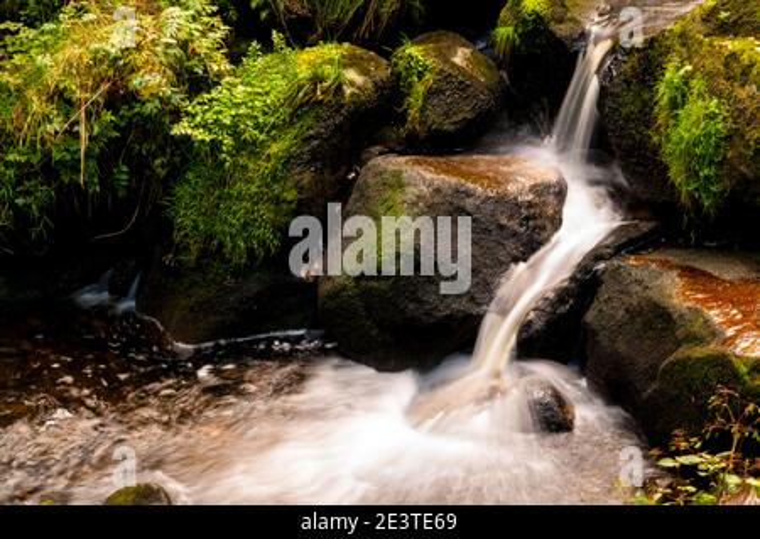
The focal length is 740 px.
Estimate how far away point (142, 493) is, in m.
4.012
